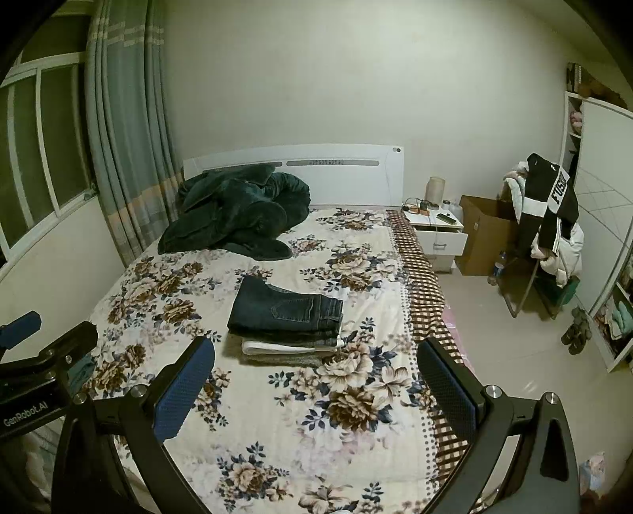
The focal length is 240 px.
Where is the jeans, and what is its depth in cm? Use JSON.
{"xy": [269, 313], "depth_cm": 70.3}
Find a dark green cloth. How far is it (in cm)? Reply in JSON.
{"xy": [234, 209], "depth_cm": 119.8}
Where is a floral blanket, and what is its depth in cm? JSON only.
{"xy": [348, 434], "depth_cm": 54.9}
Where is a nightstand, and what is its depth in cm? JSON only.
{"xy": [442, 240], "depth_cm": 156.2}
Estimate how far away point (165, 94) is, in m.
1.314
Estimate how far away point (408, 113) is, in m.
1.434
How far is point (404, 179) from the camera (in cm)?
173.5
